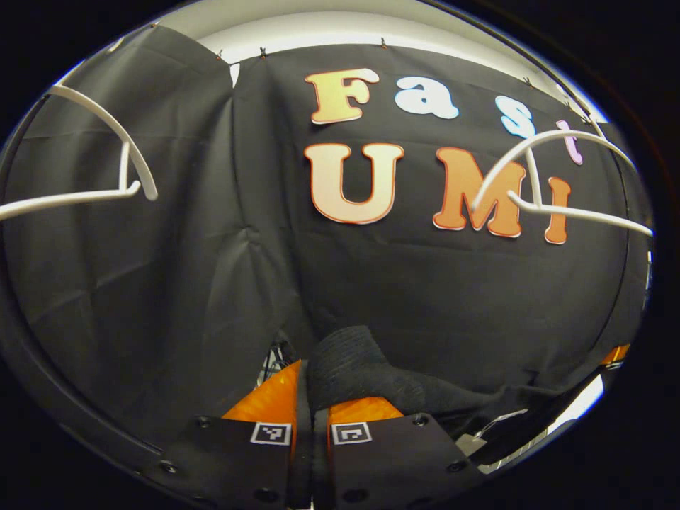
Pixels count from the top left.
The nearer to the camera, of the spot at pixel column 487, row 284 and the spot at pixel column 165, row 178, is the spot at pixel column 165, row 178.
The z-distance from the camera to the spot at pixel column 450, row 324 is 0.836 meters.
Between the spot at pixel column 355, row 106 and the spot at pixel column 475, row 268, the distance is 0.833 meters.
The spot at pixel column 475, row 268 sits 0.766 meters from the camera.
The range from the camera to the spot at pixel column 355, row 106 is 0.692 meters.
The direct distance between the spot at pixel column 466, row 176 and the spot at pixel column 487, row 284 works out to 0.477 meters.
